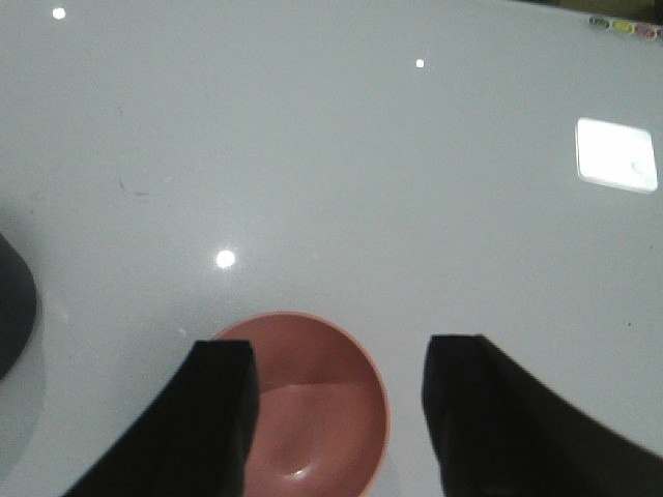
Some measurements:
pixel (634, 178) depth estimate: 51.2 centimetres
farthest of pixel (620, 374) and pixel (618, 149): pixel (618, 149)
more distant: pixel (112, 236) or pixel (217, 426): pixel (112, 236)
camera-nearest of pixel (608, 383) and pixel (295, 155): pixel (608, 383)
